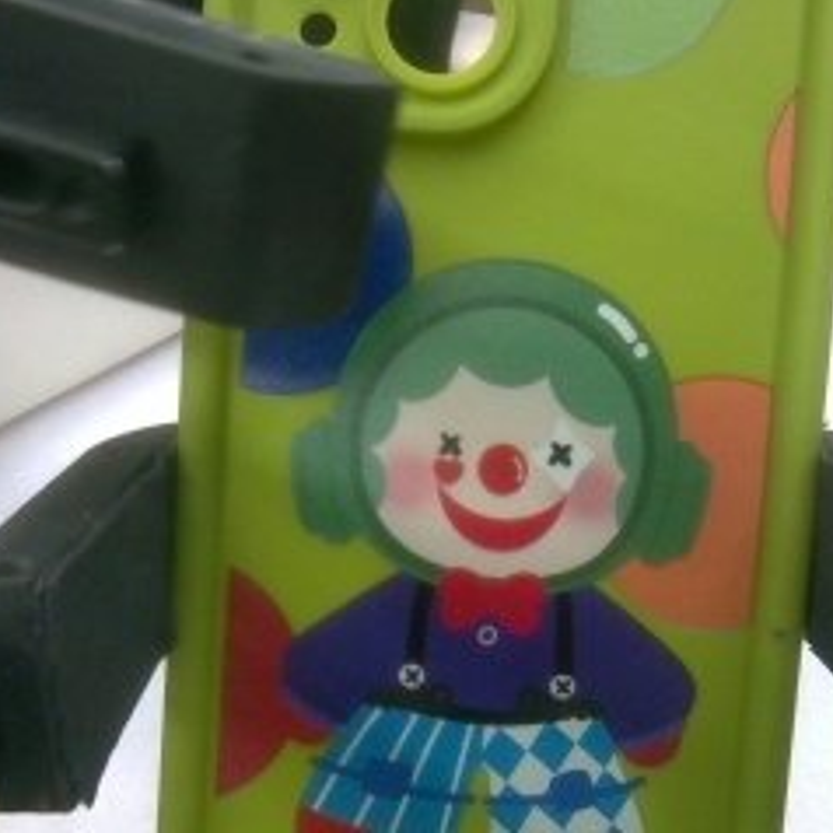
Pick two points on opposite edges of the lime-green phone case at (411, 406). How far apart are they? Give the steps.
Physical size ≈ 6.8 cm
Opposite edges: (183, 394), (819, 429)
Apparent size = sqrt((819 - 183)^2 + (429 - 394)^2) = 637 px
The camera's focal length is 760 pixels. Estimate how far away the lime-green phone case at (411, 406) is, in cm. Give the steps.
Distance from the camera = focal length * physical size / apparent size = 760 * 6.8 / 637 = 8.1 cm
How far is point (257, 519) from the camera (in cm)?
8.4
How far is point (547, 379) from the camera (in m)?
0.081
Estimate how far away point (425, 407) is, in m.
0.081
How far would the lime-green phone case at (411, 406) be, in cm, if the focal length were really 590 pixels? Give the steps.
Distance from the camera = focal length * physical size / apparent size = 590 * 6.8 / 637 = 6.3 cm
